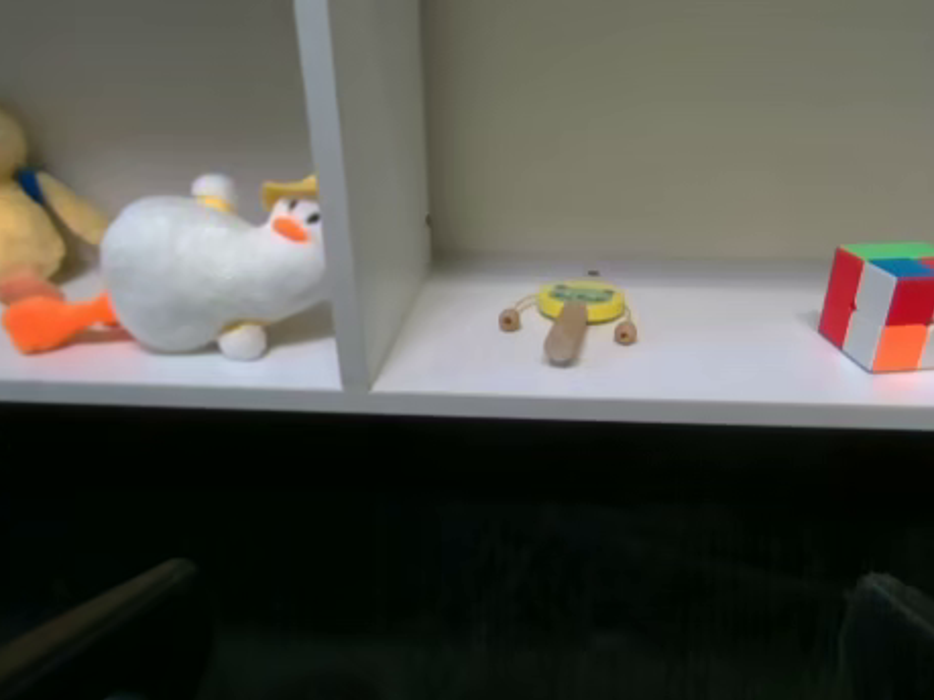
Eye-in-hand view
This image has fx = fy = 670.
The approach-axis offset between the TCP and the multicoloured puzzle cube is 0.216 metres.
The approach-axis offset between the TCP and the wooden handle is 0.246 metres.
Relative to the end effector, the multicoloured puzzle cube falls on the right.
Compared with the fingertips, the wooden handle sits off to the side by 0.016 metres to the right.
